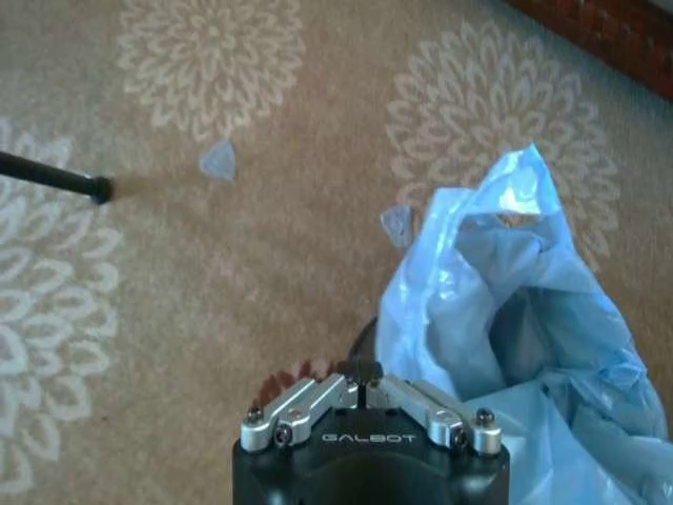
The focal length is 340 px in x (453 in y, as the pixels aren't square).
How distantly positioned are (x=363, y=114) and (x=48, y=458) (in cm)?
58.8

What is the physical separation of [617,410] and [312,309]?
0.36 meters

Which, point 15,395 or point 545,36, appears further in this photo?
point 545,36

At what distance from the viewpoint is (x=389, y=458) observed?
0.12 meters

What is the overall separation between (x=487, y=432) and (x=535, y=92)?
69.4 cm

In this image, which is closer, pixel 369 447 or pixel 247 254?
pixel 369 447

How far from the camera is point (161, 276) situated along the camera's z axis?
500mm

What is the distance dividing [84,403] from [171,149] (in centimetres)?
30.1

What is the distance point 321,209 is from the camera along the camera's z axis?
0.56 meters

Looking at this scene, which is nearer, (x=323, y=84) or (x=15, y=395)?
(x=15, y=395)

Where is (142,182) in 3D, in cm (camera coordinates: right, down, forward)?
(-31.2, -8.5, 53.1)

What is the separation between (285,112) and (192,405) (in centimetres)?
37.8

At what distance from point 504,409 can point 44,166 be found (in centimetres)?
55.8

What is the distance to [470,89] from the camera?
25.63 inches

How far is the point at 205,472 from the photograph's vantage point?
446 millimetres

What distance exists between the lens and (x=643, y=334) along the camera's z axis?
22.33 inches

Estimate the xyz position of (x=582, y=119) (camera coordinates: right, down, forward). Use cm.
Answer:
(46.8, -19.9, 66.1)

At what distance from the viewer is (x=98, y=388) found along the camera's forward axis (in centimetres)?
45.3

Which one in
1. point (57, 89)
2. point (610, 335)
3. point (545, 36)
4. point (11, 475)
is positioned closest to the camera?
point (610, 335)

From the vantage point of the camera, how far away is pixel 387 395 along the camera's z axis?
167mm

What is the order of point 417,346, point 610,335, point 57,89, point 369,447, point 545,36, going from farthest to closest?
point 545,36, point 57,89, point 610,335, point 417,346, point 369,447

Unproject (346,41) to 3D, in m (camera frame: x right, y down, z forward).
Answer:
(0.009, -0.303, 0.645)

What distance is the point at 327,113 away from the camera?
1.973 feet
